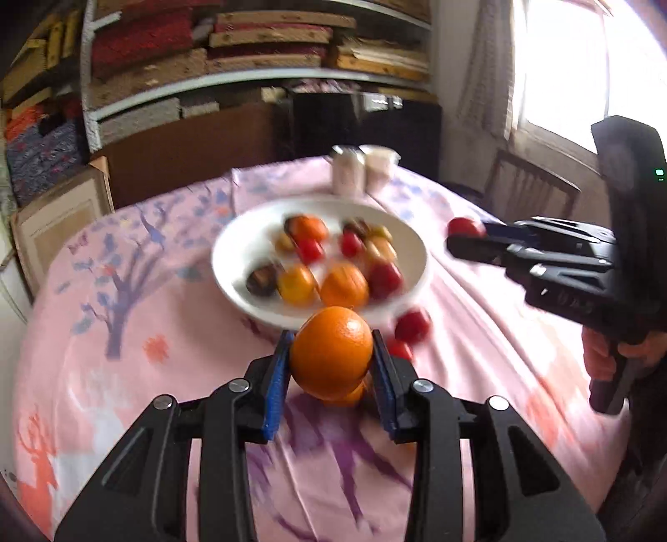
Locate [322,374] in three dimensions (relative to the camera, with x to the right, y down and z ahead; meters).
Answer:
(-0.003, 0.039, 0.096)

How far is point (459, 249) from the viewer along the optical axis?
14.8 centimetres

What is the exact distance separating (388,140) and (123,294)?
4.392ft

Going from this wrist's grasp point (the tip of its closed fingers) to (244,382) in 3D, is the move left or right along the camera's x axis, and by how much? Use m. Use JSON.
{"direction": "left", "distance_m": 0.028}

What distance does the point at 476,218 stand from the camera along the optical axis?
41.5 cm

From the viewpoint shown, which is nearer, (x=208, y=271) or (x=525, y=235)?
(x=525, y=235)

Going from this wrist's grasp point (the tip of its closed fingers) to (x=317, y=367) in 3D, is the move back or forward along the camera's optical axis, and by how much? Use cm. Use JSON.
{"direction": "back", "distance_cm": 3.4}

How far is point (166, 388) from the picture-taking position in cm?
18.0

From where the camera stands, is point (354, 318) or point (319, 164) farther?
point (319, 164)

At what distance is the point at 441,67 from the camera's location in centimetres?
112.4

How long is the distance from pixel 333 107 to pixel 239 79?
44.7 centimetres

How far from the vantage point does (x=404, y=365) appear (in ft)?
0.30

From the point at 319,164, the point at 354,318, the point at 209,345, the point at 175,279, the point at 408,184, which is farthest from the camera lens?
the point at 319,164

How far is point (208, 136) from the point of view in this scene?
89.1 cm

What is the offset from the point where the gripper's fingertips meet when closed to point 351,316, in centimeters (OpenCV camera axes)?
(0.9, -1.7, -2.3)

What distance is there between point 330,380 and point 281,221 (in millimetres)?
306

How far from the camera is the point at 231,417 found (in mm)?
61

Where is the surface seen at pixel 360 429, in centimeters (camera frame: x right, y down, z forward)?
(2.3, 11.9, 17.1)

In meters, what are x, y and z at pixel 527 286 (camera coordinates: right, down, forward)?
(0.095, 0.006, 0.097)

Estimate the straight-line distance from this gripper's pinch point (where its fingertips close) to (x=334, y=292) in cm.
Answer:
10.0

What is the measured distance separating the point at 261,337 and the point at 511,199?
95.2cm

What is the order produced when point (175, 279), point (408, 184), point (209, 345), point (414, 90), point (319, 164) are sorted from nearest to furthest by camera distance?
1. point (209, 345)
2. point (175, 279)
3. point (408, 184)
4. point (319, 164)
5. point (414, 90)

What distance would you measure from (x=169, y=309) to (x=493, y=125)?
61.18 inches

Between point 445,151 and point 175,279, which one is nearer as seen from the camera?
point 175,279

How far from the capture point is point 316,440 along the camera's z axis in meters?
0.16

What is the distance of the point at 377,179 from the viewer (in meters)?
0.47

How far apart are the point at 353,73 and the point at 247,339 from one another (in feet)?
4.49
